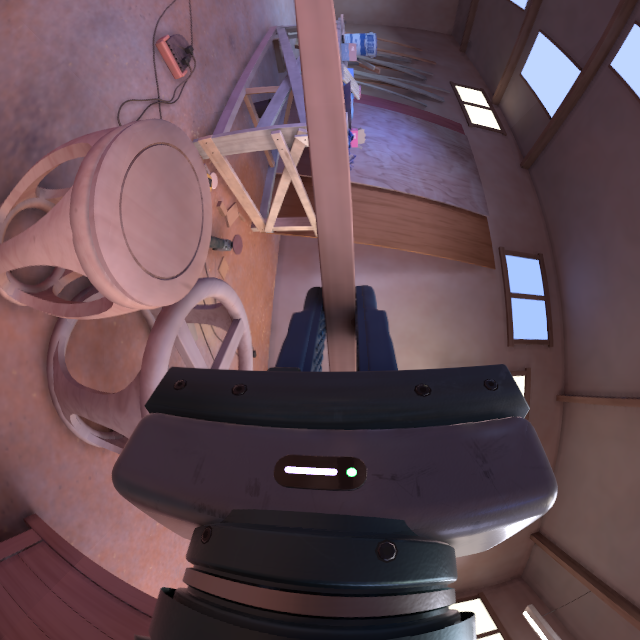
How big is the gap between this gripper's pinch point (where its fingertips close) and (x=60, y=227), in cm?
30.2

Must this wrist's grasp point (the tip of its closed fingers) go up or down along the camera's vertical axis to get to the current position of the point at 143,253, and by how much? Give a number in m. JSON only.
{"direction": "up", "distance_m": 0.066}

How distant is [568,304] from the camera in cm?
202.5

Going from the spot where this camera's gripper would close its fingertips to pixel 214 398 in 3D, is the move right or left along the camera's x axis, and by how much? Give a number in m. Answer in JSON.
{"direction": "left", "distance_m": 0.042}

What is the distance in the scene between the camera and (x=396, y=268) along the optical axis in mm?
2395

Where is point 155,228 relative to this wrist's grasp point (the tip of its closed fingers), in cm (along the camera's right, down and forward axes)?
(-21.5, -10.1, 12.3)

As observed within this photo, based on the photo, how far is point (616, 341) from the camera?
1334mm

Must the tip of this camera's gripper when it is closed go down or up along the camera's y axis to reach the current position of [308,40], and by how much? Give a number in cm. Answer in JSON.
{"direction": "up", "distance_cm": 10.0}

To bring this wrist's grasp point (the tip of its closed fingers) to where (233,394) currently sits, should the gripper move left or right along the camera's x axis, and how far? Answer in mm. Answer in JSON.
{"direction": "left", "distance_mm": 37}

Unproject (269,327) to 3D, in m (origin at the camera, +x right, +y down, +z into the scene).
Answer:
(-0.439, 0.065, 2.373)

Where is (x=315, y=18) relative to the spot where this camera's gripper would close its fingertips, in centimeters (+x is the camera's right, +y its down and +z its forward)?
(-1.4, -10.9, -10.0)

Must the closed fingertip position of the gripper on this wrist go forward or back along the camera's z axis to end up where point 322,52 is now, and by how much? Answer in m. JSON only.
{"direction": "back", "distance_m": 0.090}

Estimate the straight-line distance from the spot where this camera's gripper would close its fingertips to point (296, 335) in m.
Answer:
0.054

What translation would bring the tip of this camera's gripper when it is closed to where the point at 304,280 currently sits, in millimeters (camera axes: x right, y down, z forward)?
(-152, -343, 2295)

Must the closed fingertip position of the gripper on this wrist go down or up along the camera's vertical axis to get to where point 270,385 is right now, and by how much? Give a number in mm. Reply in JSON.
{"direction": "down", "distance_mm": 30}

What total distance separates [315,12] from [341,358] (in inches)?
6.85

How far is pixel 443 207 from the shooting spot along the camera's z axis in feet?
7.459

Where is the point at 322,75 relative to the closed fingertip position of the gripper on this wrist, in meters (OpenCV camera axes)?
(-0.012, -0.085, -0.084)
